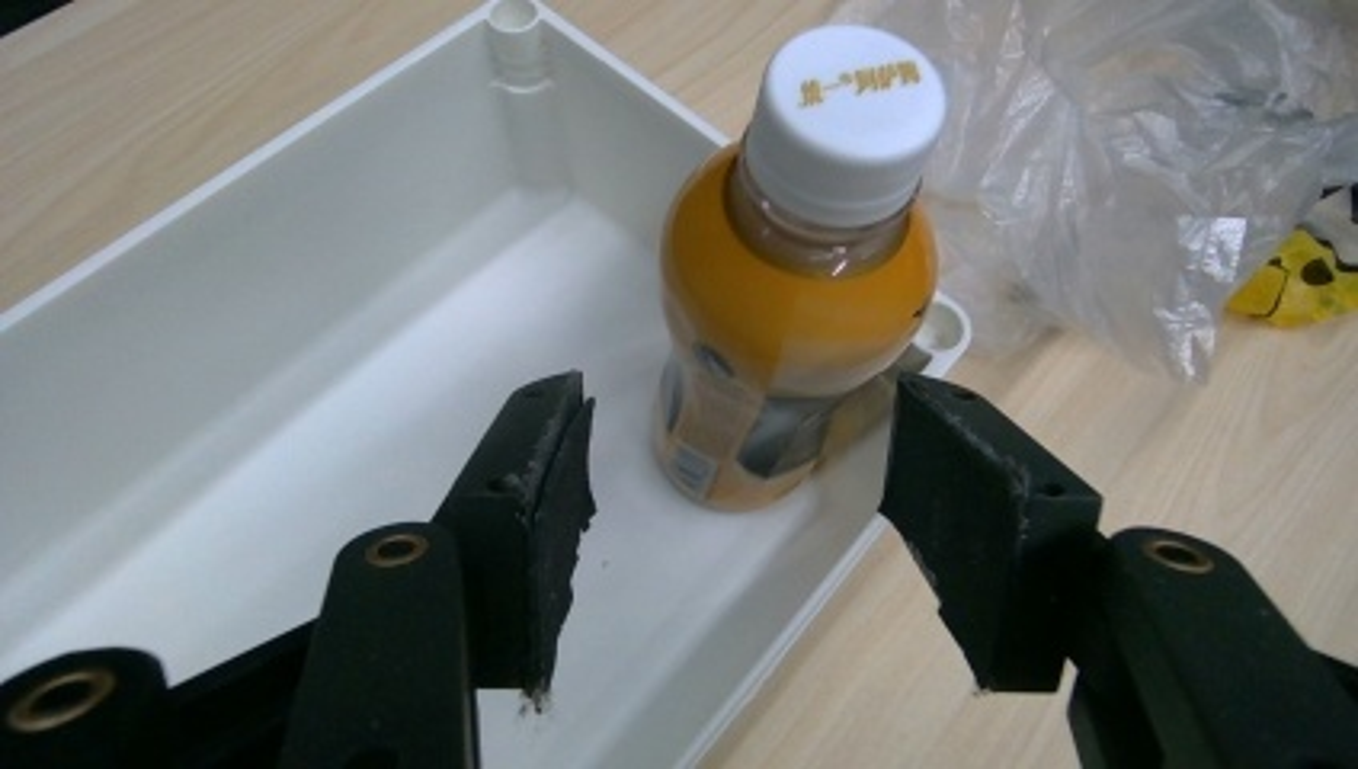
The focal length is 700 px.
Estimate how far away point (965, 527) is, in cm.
8.2
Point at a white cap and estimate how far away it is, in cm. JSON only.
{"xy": [850, 107], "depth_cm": 10.6}
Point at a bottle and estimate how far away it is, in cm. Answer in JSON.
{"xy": [799, 267], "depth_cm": 12.6}
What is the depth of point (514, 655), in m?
0.07
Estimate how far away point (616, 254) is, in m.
0.29
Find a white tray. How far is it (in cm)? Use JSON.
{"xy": [261, 373], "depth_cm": 25.6}
